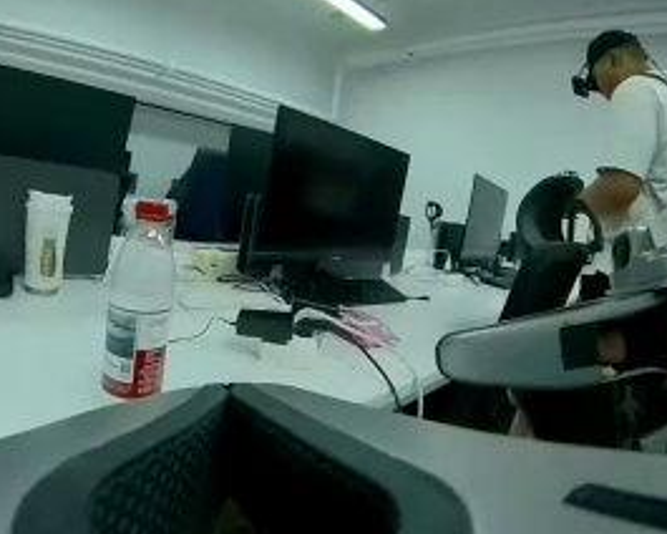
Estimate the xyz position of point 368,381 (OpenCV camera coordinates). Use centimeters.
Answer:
(5.8, 17.7, 60.7)

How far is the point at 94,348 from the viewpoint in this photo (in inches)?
18.27

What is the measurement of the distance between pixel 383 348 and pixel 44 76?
96.0 centimetres

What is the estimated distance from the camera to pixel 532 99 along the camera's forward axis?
345.8 cm

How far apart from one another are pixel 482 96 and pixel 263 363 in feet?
13.290

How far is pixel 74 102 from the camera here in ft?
2.303

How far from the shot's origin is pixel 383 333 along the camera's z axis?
0.789 m

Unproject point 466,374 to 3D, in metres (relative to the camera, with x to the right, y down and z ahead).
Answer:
(0.067, 0.053, 0.195)

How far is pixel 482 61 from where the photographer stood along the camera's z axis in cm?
375.0

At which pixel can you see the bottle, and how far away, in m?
(139, 306), 0.316 m

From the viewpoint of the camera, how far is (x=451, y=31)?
3.857 metres

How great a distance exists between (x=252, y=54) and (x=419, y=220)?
2.585 meters

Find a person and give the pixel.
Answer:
(640, 134)

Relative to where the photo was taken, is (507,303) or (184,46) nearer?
(507,303)

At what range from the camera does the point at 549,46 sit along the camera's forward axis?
10.874ft

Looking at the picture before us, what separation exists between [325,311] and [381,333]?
0.446 feet

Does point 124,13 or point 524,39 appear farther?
point 524,39

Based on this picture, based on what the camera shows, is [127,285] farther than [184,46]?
No

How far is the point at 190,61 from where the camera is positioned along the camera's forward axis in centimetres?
323.6
